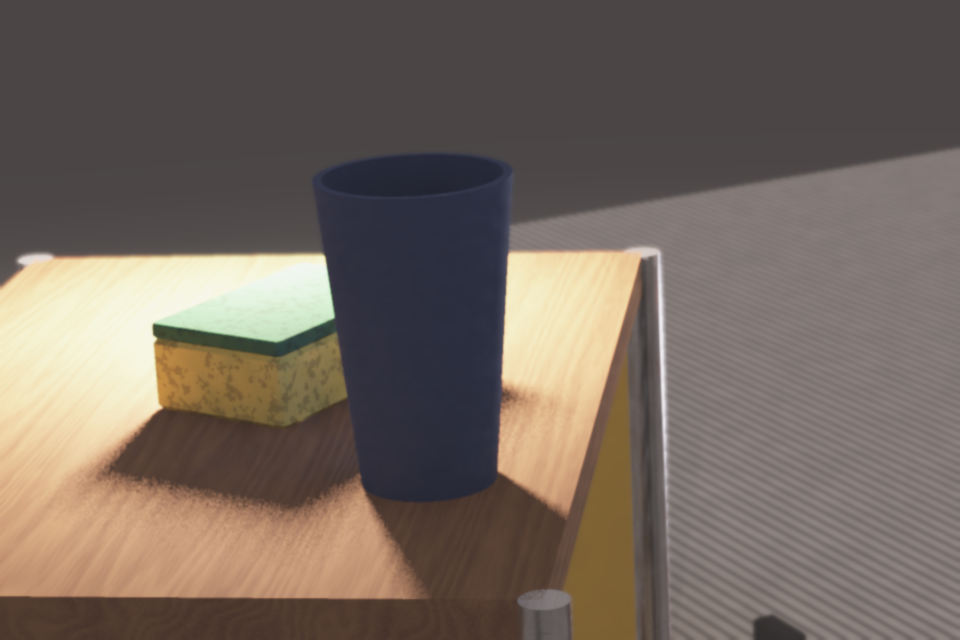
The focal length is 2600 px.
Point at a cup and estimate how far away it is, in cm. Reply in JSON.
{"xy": [420, 315], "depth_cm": 84.0}
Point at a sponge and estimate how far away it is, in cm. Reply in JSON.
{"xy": [254, 352], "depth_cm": 94.1}
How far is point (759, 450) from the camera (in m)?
4.71
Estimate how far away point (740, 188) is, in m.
6.64
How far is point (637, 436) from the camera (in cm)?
118.0
